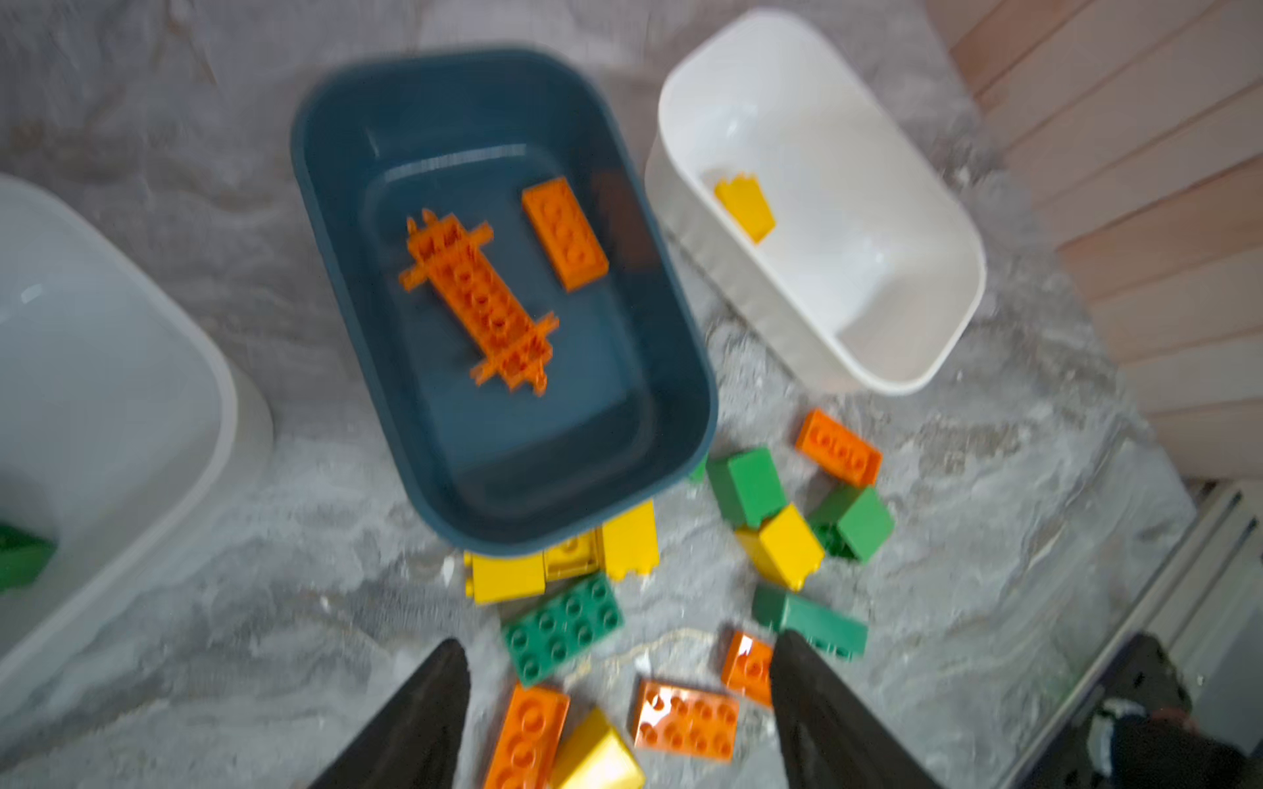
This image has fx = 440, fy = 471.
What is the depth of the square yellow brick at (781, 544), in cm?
26.9
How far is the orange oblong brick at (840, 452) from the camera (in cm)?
33.8
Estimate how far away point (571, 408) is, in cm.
28.4
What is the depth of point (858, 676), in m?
0.31
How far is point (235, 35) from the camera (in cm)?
27.1
